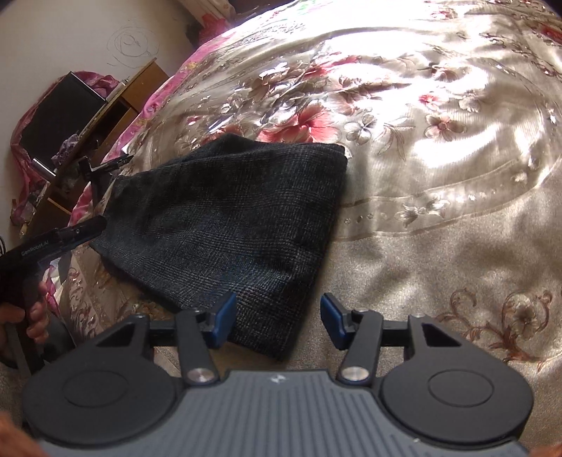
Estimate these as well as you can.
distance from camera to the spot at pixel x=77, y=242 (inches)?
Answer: 8.4 inches.
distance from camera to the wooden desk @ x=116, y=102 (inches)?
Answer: 46.0 inches.
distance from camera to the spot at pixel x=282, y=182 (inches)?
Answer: 8.4 inches.
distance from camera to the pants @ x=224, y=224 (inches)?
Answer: 9.2 inches.
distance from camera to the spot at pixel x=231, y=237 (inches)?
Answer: 8.8 inches.
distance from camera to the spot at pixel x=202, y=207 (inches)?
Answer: 10.3 inches.
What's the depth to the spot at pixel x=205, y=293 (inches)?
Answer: 7.9 inches.
